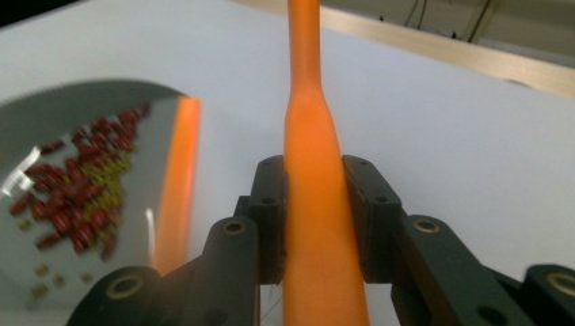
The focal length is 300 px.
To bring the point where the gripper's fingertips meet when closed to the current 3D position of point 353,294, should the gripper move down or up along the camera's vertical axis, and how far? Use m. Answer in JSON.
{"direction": "down", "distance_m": 0.026}

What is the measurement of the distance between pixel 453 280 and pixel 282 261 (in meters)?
0.04

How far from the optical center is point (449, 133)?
0.758 feet

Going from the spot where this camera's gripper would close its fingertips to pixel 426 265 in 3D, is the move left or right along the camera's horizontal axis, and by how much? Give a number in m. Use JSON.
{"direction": "right", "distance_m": 0.018}

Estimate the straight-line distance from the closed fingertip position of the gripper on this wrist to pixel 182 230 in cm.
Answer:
10.4

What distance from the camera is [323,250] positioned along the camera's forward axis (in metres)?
0.08

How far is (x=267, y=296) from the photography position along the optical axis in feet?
0.48

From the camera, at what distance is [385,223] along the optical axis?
7.6 centimetres

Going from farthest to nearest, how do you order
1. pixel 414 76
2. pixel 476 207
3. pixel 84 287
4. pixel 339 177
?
pixel 414 76, pixel 476 207, pixel 84 287, pixel 339 177

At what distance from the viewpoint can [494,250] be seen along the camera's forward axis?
0.552ft

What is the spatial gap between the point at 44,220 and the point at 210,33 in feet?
0.85

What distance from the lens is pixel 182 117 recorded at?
0.813 ft

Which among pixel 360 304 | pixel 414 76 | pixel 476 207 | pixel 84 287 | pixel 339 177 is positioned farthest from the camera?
pixel 414 76

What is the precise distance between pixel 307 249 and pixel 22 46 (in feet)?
1.40

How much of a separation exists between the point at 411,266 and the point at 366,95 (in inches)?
8.75

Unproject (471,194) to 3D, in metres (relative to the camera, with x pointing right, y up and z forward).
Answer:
(0.122, -0.022, 0.194)

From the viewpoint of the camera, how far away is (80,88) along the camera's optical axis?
0.26m

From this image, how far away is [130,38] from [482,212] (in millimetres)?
391

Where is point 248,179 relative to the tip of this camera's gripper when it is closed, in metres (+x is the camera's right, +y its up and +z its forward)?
(-0.035, -0.006, 0.093)

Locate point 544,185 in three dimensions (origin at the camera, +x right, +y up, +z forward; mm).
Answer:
(174, -16, 198)

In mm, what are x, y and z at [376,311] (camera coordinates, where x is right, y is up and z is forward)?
(45, -75, 148)

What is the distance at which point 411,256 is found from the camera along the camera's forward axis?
6.4cm

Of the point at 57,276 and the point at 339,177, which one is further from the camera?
the point at 57,276

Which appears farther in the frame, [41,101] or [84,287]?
[41,101]

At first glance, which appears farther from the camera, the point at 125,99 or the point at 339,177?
the point at 125,99

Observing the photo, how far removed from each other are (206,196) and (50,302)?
0.10m

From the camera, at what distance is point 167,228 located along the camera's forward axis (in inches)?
7.03
